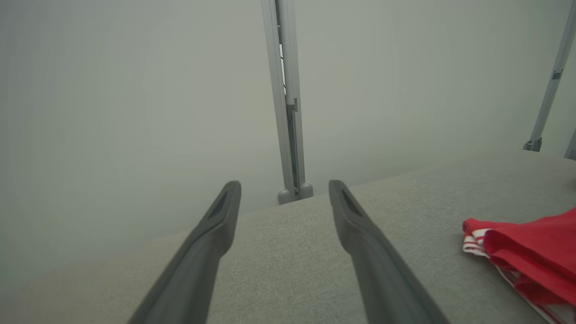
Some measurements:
Which is the more faraway one, the spot at pixel (371, 232) or the hazy plain wall at (112, 113)? hazy plain wall at (112, 113)
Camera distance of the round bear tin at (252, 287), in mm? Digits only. round bear tin not visible
the depth at the pale grey upright metal post at (291, 109), in mm? Digits only. 619
